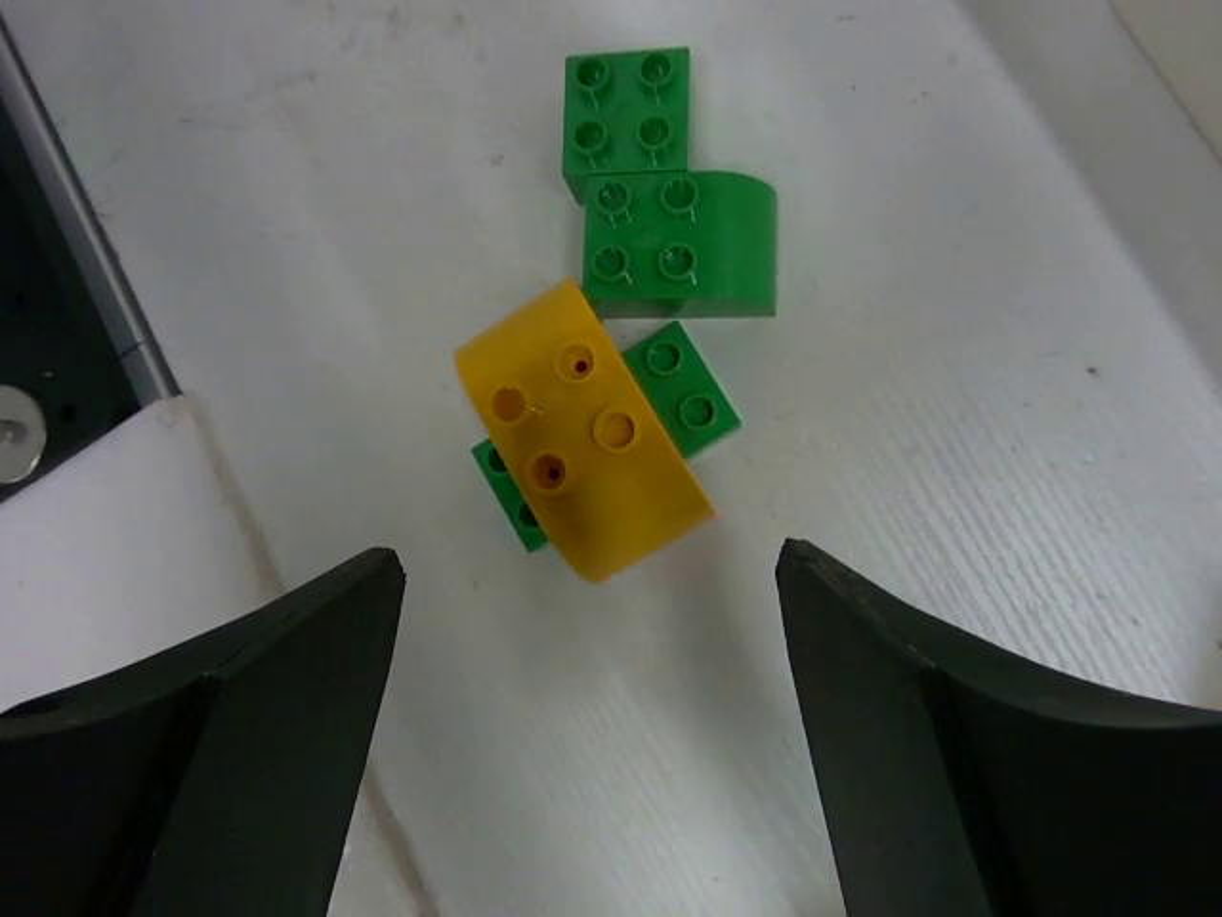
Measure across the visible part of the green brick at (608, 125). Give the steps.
Actual span ≈ 3.1 cm
Endpoints: (564, 125), (688, 125)
Span in pixels = 688 − 564 = 124 px
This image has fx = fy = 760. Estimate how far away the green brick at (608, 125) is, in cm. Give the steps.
Depth = focal length × actual span ÷ span in pixels = 760 × 3.1 ÷ 124 = 19.0 cm
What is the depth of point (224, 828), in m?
0.08
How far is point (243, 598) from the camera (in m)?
0.21
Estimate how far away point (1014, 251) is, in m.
0.18
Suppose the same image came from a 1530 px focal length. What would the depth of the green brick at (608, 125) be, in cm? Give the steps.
Depth = focal length × actual span ÷ span in pixels = 1530 × 3.1 ÷ 124 = 38.2 cm
